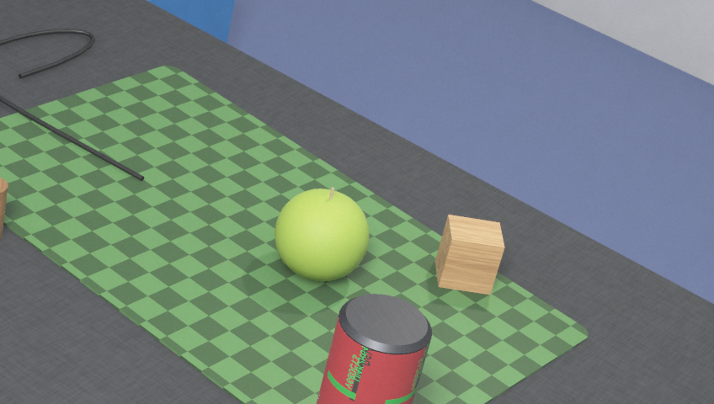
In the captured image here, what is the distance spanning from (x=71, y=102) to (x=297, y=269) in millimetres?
321

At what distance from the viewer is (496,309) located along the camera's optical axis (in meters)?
1.422

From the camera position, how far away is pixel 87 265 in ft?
4.442

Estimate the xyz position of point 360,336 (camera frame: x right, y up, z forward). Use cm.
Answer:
(0.3, -9.1, 114.3)

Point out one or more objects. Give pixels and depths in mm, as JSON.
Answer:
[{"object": "block", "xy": [469, 254], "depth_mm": 1416}]

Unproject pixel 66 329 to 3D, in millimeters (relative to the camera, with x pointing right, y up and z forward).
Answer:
(-220, -97, 1283)

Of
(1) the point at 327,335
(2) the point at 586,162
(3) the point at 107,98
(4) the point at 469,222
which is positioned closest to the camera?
(1) the point at 327,335

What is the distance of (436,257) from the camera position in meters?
1.460

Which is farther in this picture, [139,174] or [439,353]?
[139,174]

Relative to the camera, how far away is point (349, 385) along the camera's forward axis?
45.67 inches

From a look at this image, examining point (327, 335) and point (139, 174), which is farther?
point (139, 174)

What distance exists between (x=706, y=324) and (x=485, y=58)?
2.210 metres

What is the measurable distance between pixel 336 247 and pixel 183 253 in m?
0.131

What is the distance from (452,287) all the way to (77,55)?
45.8 cm

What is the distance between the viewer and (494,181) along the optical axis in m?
3.207

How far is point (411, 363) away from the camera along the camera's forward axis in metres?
1.152

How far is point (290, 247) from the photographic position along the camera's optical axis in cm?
136.7

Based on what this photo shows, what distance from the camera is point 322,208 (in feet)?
4.482
